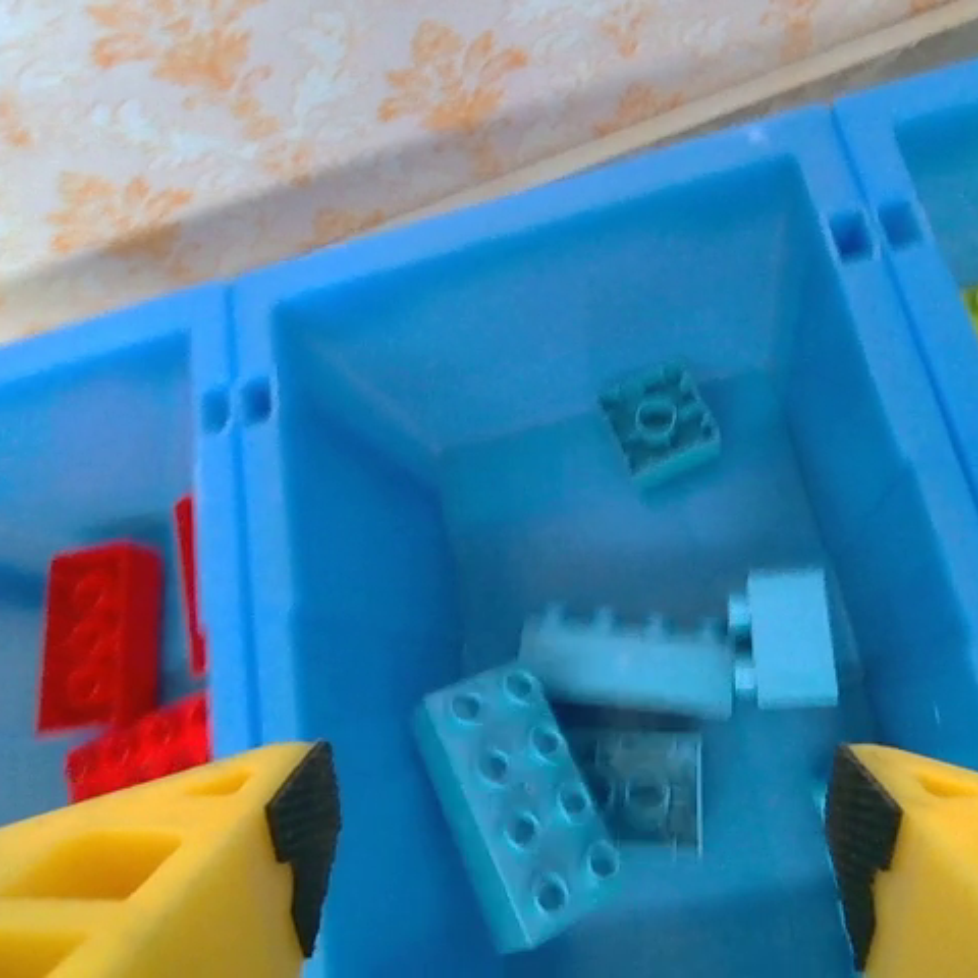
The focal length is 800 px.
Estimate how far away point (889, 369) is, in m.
0.164
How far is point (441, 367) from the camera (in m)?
0.239
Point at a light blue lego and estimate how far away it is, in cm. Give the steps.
Pixel: (538, 850)
Opposite edges: (469, 678), (567, 924)
Span in pixels = √((567 − 469)² + (924 − 678)²) = 265 px
Real span ≈ 6.3 cm
Depth = focal length × real span ÷ span in pixels = 800 × 6.3 ÷ 265 = 19.0 cm
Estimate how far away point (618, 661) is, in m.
0.233
